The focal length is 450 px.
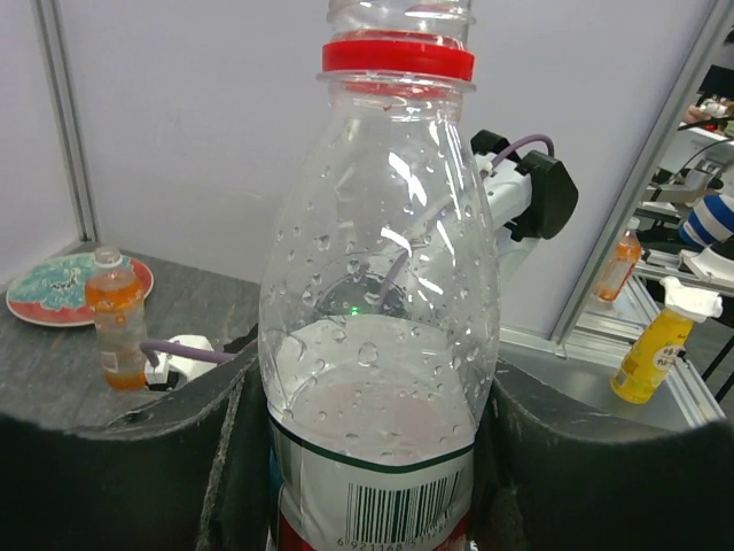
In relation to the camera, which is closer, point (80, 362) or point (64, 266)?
point (80, 362)

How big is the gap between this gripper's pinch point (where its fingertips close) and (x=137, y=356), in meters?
0.57

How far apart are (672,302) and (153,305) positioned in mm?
871

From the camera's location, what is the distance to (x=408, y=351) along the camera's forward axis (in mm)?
82

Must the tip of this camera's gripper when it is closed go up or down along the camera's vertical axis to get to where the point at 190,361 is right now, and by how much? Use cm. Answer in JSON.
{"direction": "down", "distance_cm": 5.4}

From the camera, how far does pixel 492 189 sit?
0.42 metres

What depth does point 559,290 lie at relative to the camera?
860 mm

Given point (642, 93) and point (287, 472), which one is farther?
point (642, 93)

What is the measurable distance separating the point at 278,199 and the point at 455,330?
0.83 m

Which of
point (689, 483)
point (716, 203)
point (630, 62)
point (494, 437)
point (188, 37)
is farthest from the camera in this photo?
point (716, 203)

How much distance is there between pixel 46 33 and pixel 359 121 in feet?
3.15

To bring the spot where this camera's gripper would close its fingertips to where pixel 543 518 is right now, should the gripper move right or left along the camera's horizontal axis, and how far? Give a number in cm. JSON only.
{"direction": "right", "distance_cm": 2.6}

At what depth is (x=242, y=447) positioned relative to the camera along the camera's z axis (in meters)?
0.09

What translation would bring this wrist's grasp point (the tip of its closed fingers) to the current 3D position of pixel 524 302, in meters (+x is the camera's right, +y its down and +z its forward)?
(0.300, 0.032, 0.735)

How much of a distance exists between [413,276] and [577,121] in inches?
28.84

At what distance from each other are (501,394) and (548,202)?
41.1 centimetres

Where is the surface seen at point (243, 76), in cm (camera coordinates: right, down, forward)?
(-22.2, -34.3, 76.2)

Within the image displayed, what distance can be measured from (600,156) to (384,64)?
2.472ft

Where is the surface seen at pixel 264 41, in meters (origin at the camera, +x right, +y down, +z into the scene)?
(-0.179, -0.385, 0.729)

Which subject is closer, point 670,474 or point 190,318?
point 670,474

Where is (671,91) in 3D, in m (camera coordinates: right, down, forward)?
(0.435, -0.271, 0.647)

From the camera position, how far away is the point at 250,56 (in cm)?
74.5

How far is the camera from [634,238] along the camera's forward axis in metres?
1.07

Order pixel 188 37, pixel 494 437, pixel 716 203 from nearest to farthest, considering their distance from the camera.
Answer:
pixel 494 437
pixel 188 37
pixel 716 203

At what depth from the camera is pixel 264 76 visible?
29.78 inches

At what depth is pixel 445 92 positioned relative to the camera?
0.08 metres

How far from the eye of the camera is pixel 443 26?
81mm
